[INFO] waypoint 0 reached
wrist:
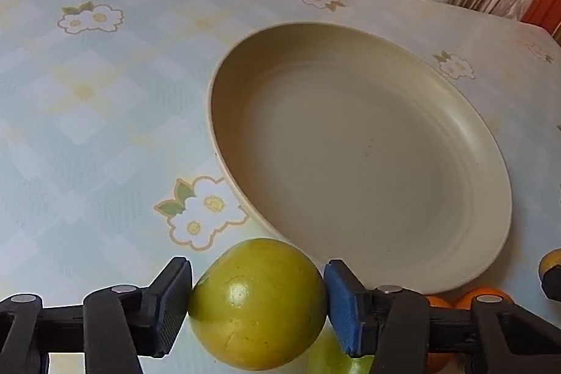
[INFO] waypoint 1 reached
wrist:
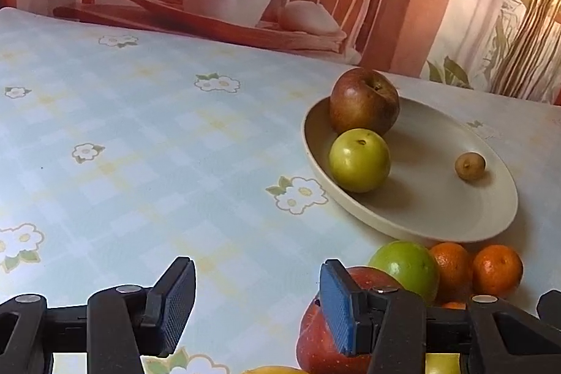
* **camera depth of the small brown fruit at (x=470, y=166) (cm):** 37
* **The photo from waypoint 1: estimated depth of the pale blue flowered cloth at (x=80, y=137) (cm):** 34
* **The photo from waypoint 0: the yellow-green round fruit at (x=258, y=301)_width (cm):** 4
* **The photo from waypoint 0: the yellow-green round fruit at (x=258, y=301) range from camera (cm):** 12
